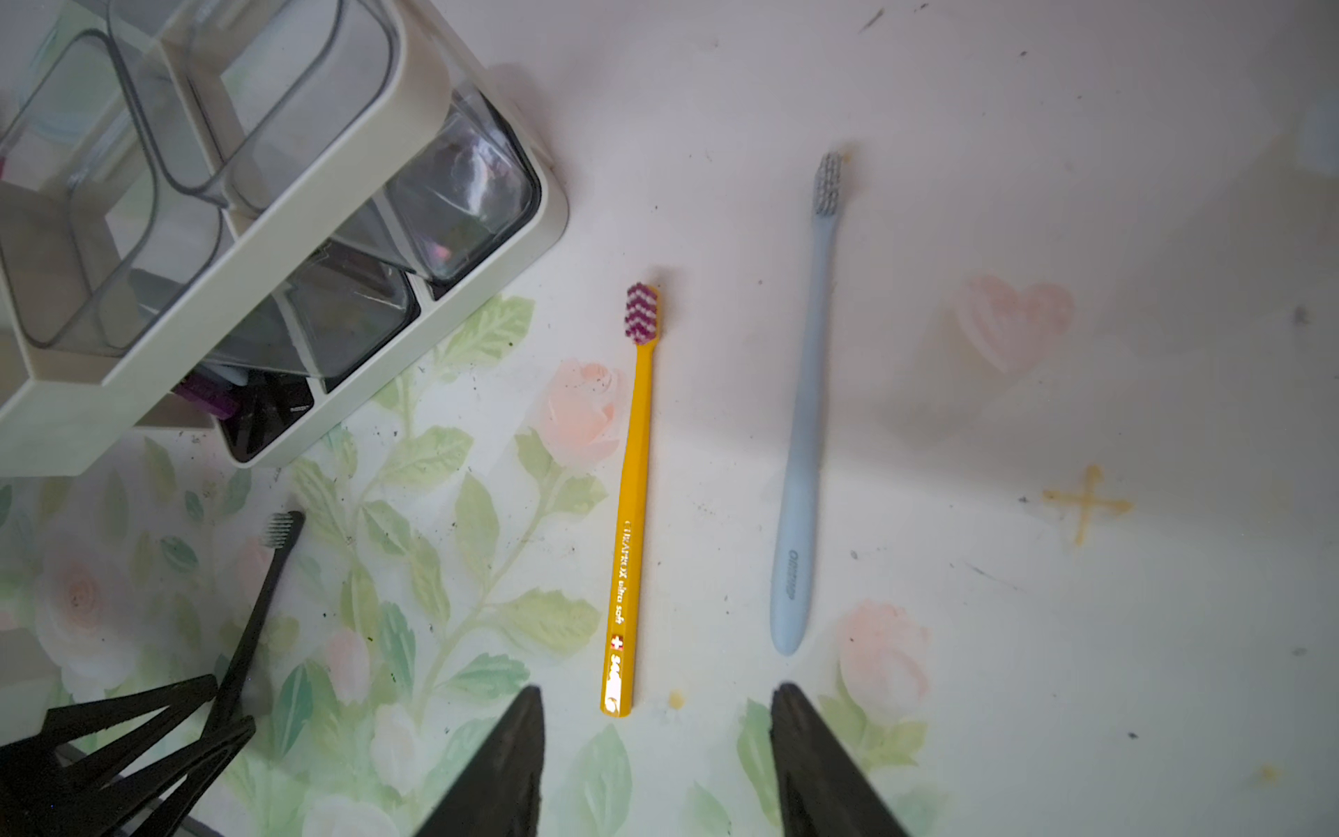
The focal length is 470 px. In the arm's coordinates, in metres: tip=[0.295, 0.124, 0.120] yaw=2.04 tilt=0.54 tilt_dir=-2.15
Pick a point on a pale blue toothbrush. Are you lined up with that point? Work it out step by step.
Pale blue toothbrush: pixel (800, 464)
Spot straight below the gripper: (735, 563)
Gap right in the picture ~ 0.026 m
Gap up in the picture ~ 0.041 m
Picture right, in the arm's axes = (cos(yaw), sin(yaw)) = (cos(2.04), sin(2.04)) = (-0.452, 0.892)
Picture up, in the arm's axes = (-sin(yaw), cos(yaw)) = (-0.892, -0.452)
Move = gap right * picture right + gap up * picture up = 0.026 * (-0.452, 0.892) + 0.041 * (-0.892, -0.452) = (-0.048, 0.005) m
New position = tip + move = (0.295, 0.124) + (-0.048, 0.005) = (0.247, 0.129) m
Distance to move = sqrt((-0.048)**2 + 0.005**2) = 0.048 m
Lined up (within 0.02 m)? 0.048 >= 0.02, so no
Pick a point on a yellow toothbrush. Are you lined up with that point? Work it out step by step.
Yellow toothbrush: pixel (630, 499)
Spot straight below the gripper: (735, 563)
Gap right in the picture ~ -0.045 m
Gap up in the picture ~ 0.025 m
Picture right, in the arm's axes = (cos(yaw), sin(yaw)) = (cos(2.04), sin(2.04)) = (-0.452, 0.892)
Picture up, in the arm's axes = (-sin(yaw), cos(yaw)) = (-0.892, -0.452)
Move = gap right * picture right + gap up * picture up = -0.045 * (-0.452, 0.892) + 0.025 * (-0.892, -0.452) = (-0.002, -0.051) m
New position = tip + move = (0.295, 0.124) + (-0.002, -0.051) = (0.293, 0.073) m
Distance to move = sqrt((-0.002)**2 + (-0.051)**2) = 0.051 m
Lined up (within 0.02 m)? 0.051 >= 0.02, so no
